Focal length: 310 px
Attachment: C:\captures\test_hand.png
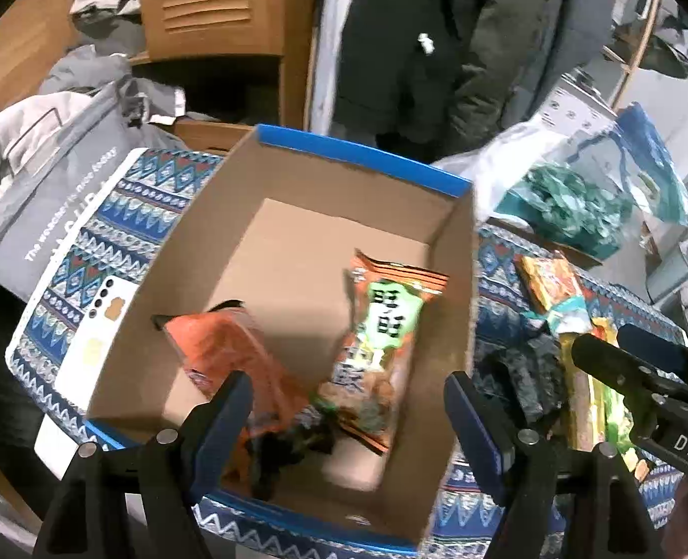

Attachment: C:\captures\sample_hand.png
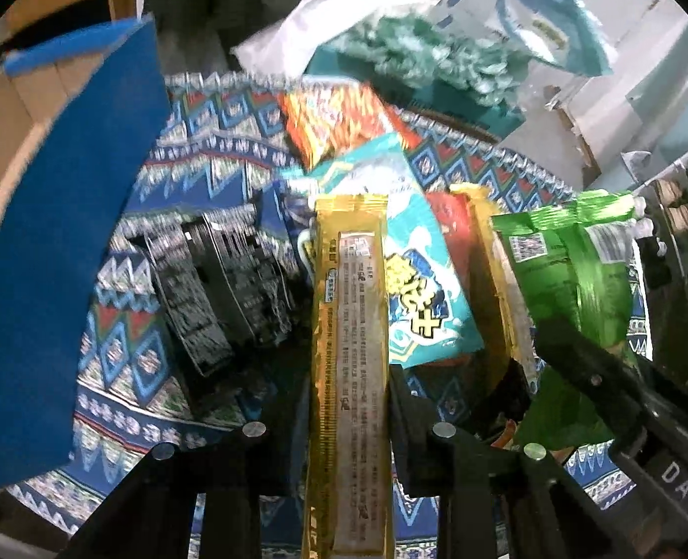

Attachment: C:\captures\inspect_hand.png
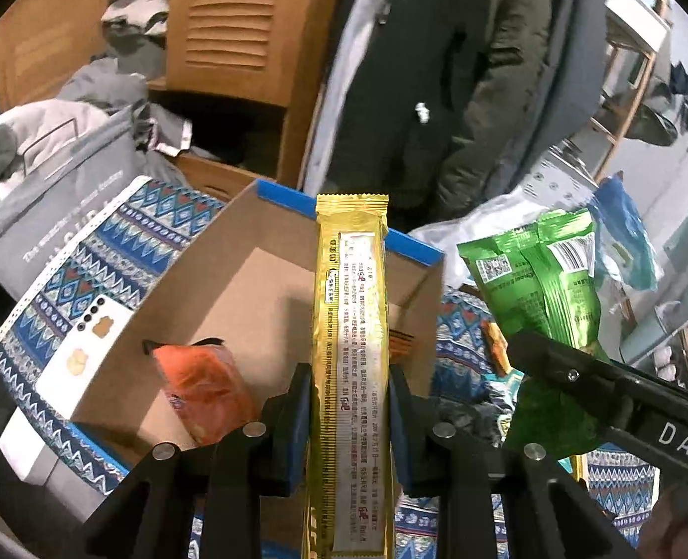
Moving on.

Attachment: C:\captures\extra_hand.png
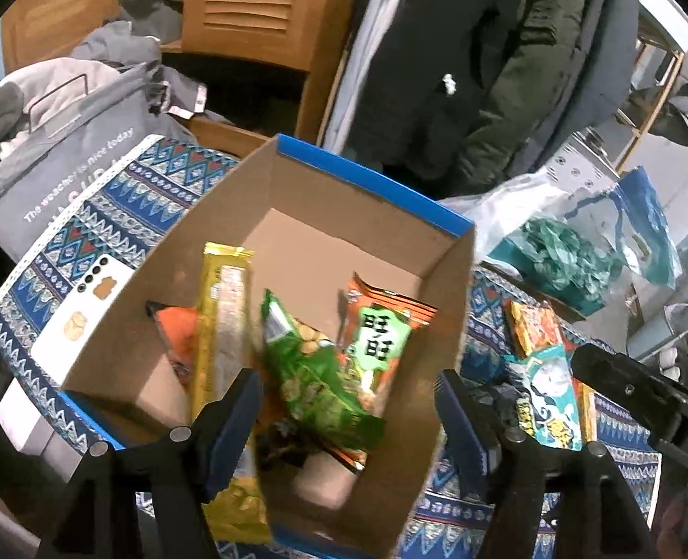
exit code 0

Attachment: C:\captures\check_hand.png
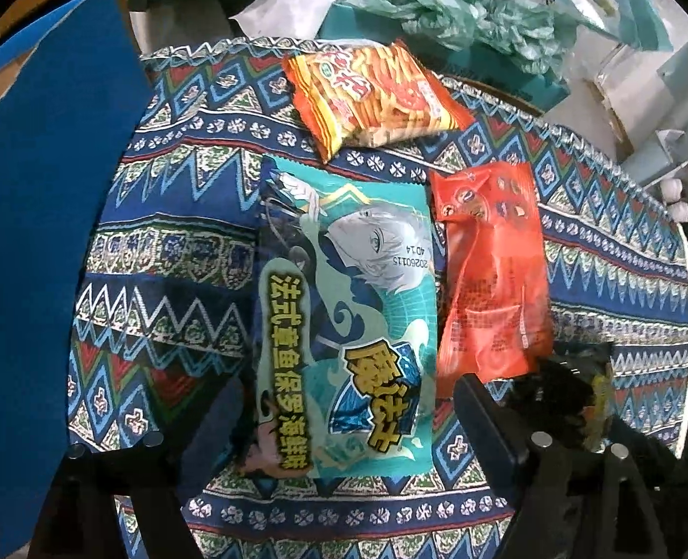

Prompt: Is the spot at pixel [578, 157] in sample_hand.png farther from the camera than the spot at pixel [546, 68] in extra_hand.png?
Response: Yes.

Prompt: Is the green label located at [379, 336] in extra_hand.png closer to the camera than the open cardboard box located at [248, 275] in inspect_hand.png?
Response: Yes.

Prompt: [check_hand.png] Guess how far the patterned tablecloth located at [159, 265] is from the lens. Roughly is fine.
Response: About 13 centimetres.

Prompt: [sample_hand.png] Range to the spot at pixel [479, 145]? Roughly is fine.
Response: About 28 centimetres.

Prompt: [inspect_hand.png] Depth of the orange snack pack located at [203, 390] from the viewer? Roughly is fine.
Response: About 21 centimetres.

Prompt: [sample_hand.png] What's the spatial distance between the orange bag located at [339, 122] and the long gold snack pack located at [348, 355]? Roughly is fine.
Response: About 17 centimetres.

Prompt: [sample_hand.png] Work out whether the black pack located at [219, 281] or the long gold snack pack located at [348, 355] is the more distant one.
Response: The black pack.

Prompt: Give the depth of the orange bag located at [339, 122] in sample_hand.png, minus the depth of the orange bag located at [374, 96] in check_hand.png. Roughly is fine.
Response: 6 centimetres.

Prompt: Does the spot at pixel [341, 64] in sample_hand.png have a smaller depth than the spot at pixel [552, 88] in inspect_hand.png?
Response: Yes.

